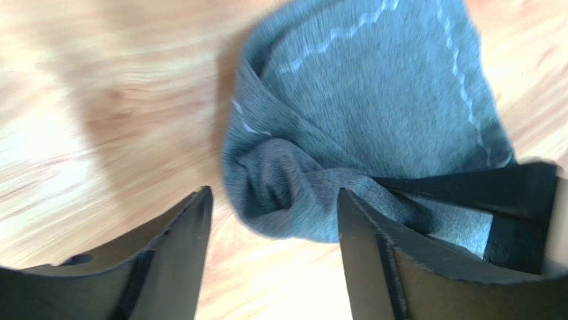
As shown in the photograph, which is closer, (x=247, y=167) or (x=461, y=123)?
(x=247, y=167)

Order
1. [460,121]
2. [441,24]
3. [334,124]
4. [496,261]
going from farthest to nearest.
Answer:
[460,121]
[441,24]
[334,124]
[496,261]

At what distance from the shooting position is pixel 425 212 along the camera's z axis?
22.4cm

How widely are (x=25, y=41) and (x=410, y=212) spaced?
0.228 m

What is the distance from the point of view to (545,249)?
0.140m

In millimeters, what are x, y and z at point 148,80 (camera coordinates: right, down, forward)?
(-72, -42, 178)

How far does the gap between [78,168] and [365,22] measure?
19.5 centimetres

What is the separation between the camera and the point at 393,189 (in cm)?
21.9

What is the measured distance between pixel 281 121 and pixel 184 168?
0.064 metres

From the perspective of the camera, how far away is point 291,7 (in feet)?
0.672

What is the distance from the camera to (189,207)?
0.372 ft

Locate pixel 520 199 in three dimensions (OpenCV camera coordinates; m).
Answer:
(0.098, 0.016, 0.142)

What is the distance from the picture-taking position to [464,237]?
0.225 meters

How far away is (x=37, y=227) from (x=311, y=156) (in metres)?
0.156

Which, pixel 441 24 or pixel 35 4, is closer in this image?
pixel 35 4

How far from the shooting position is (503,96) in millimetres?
308

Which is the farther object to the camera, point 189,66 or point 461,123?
point 461,123

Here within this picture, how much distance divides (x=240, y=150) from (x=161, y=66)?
0.210 feet

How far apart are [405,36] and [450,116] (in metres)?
0.078

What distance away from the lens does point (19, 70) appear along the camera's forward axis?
6.04 inches

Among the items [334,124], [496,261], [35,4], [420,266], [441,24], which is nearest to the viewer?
[420,266]

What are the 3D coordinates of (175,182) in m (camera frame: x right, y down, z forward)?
(-0.062, 0.013, 0.194)

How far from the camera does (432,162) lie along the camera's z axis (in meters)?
0.280
